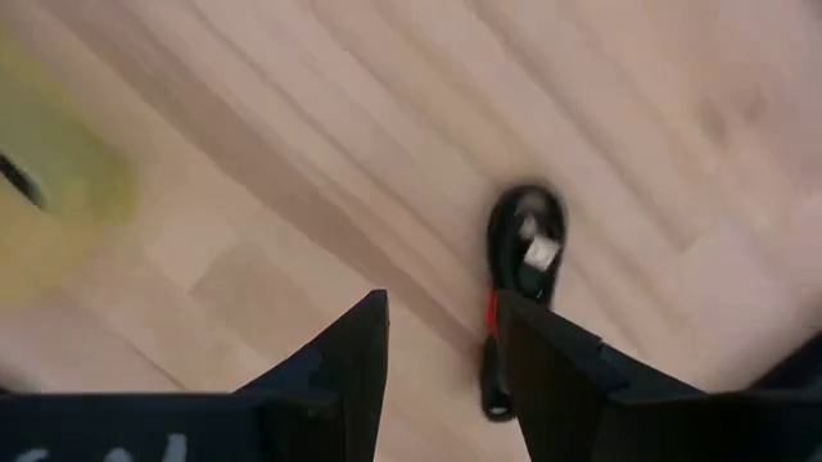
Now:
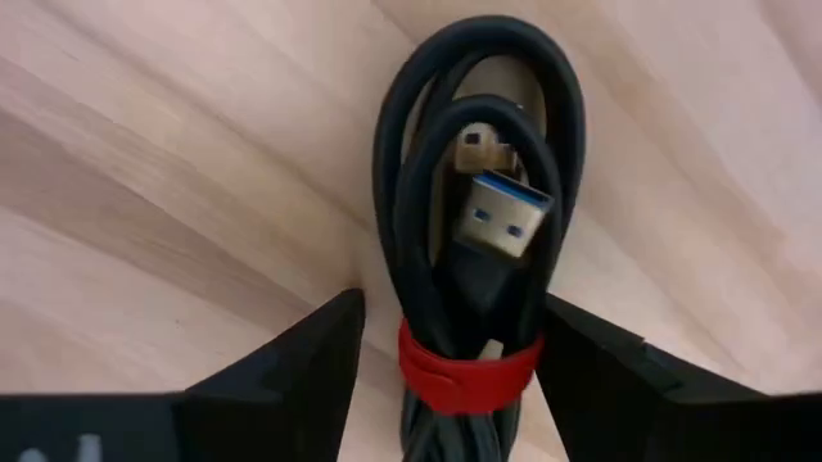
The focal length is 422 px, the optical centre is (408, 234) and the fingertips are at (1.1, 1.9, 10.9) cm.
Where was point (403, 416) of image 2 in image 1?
[483, 365]
